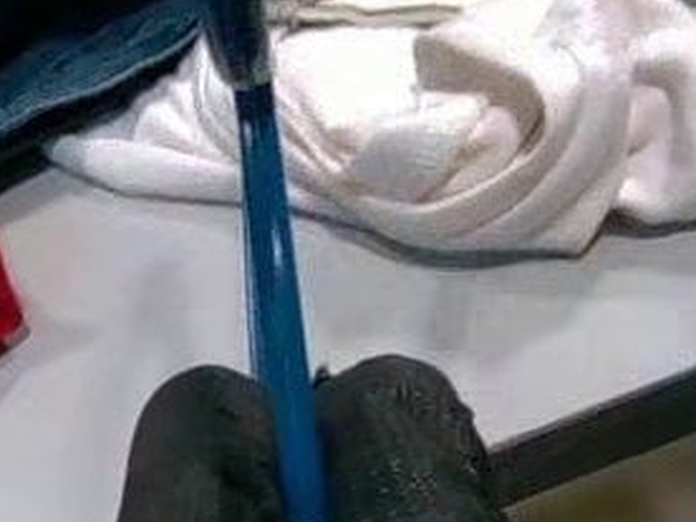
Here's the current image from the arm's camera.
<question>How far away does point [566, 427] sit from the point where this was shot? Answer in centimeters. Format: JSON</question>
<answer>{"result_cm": 18.5}</answer>
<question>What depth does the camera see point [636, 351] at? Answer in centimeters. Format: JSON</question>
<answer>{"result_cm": 19.3}</answer>
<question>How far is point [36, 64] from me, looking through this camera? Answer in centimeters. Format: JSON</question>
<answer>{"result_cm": 32.5}</answer>
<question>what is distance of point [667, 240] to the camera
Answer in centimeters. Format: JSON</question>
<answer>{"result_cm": 21.5}</answer>
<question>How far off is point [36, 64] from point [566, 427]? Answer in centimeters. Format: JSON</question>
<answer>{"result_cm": 21.8}</answer>
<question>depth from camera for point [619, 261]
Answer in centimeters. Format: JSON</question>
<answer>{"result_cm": 21.3}</answer>
